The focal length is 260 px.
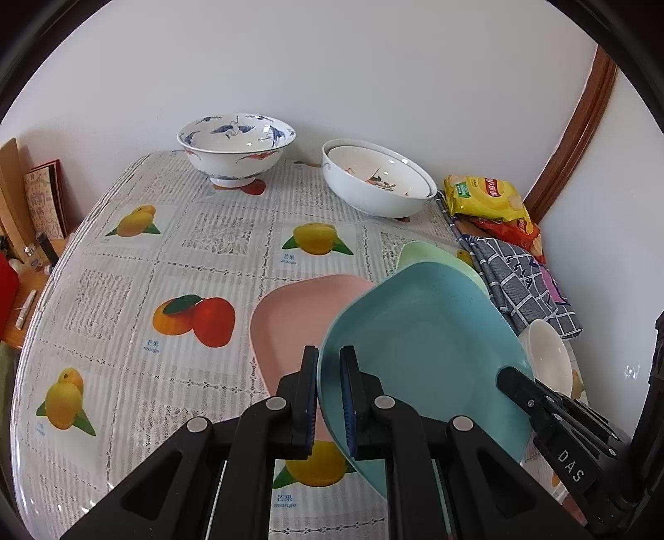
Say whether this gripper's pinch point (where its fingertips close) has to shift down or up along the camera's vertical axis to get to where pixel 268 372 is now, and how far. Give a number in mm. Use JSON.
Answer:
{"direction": "down", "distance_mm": 32}

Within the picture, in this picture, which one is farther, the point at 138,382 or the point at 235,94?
the point at 235,94

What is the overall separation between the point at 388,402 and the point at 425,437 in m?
0.02

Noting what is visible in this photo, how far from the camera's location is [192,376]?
185 millimetres

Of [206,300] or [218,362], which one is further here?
[206,300]

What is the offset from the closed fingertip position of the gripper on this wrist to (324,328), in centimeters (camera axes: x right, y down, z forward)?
(-0.3, 0.2, 10.8)

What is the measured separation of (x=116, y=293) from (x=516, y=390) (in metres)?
0.37

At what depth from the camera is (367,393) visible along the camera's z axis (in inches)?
3.35

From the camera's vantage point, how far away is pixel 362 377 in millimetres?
95

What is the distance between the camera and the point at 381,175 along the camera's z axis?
1.451ft

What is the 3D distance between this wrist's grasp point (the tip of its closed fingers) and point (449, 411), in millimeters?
91

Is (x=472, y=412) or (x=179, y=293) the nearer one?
(x=472, y=412)

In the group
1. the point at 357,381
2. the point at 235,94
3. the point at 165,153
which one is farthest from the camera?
the point at 165,153

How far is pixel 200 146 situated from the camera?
13.09 inches

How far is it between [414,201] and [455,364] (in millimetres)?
244

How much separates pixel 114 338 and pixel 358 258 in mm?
291

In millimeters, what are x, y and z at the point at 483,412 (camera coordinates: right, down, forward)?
(110, 87, 141)

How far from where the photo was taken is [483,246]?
1.162ft

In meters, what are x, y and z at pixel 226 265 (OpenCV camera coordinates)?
(-0.110, -0.025, 0.260)

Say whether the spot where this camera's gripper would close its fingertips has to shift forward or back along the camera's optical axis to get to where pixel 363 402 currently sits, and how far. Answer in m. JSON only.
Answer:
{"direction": "back", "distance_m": 0.051}

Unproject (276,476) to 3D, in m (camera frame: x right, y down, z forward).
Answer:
(-0.039, 0.144, 0.155)

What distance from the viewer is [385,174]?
44.0cm

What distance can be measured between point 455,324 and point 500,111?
55.0 cm

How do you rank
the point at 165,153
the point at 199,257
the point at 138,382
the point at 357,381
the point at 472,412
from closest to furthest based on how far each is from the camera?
the point at 357,381
the point at 472,412
the point at 138,382
the point at 199,257
the point at 165,153

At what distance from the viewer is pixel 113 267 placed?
0.22 metres

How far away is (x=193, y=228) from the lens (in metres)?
0.28

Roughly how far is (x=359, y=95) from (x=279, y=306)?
0.41 metres
